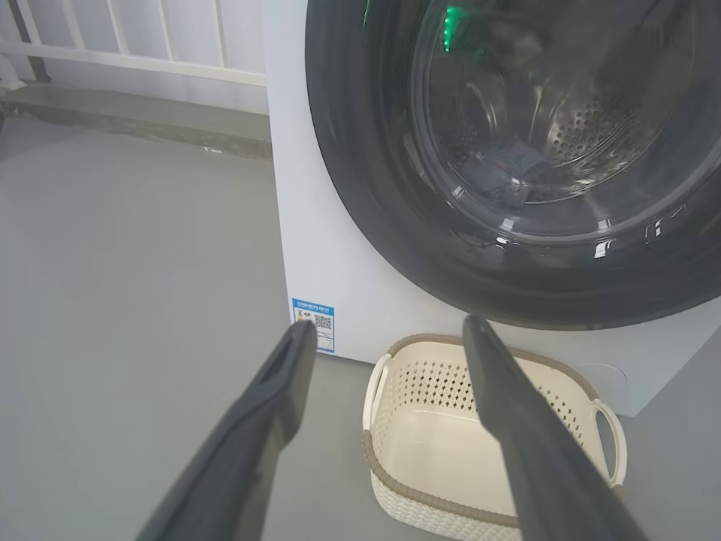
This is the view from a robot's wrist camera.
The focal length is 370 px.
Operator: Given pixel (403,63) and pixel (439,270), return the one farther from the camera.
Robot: Pixel (439,270)
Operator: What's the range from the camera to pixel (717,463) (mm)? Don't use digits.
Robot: Four hundred seventy-one millimetres
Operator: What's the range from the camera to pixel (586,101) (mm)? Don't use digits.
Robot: Three hundred nineteen millimetres
